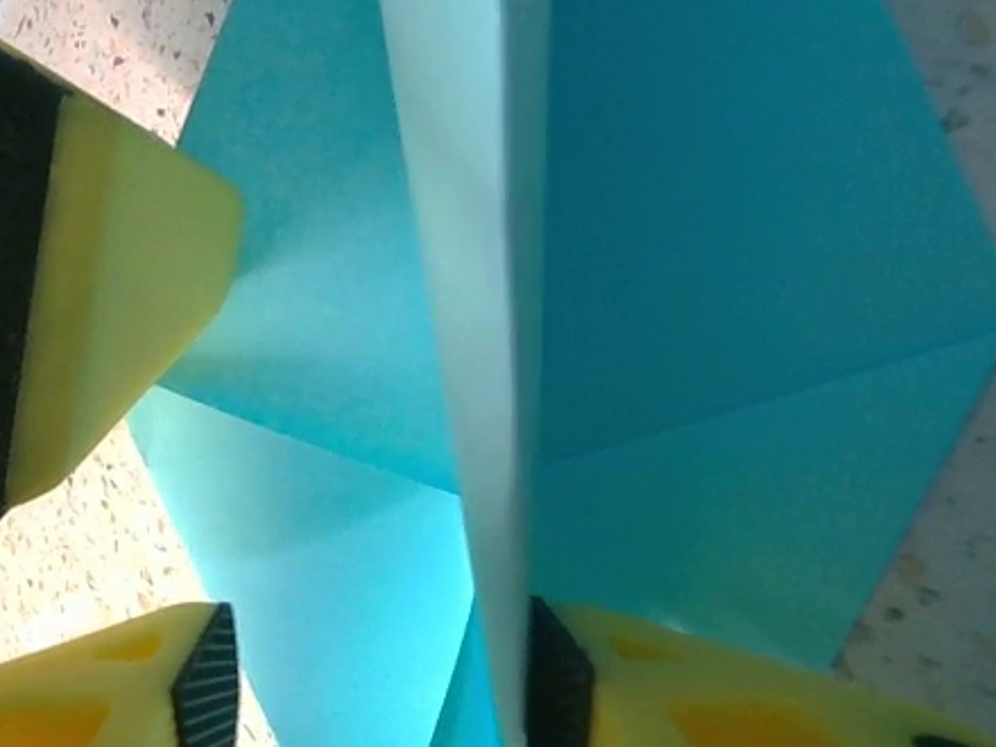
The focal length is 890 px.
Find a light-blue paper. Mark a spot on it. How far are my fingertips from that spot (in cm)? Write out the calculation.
Where the fingertips would meet: at (381, 646), depth ≈ 9.3 cm
Light-blue paper: at (619, 238), depth ≈ 9.5 cm
Ahead = object depth - fingertip depth = 9.5 - 9.3 = 0.2 cm
Right of the fingertips ≈ 2.5 cm
Down from the fingertips ≈ -4.3 cm
Straight-line distance = √(ahead² + right² + down²) = √(0.2² + 2.5² + (-4.3)²) = 5.0 cm
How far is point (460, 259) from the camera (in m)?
0.089
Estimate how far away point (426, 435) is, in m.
0.103
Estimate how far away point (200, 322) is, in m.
0.099
